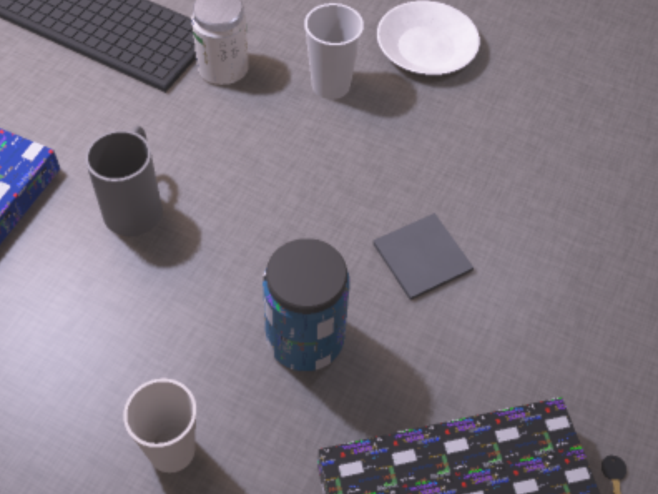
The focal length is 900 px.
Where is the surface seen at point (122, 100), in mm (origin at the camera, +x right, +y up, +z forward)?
(-278, 197, 1213)

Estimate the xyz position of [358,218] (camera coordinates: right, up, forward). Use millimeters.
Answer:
(36, 35, 1123)

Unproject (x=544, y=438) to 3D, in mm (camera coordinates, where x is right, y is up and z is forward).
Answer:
(218, -193, 922)

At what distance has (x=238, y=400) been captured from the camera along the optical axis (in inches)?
39.01

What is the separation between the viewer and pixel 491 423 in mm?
929

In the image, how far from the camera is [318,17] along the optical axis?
1169 millimetres

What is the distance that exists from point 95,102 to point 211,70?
0.530ft

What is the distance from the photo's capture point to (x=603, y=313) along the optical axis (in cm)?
106.2

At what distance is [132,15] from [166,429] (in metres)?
0.616

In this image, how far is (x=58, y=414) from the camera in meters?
0.976

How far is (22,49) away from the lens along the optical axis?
1.258m

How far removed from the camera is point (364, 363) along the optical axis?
1019 millimetres

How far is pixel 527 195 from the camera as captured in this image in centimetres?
115.0

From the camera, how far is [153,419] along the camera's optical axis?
93.7cm
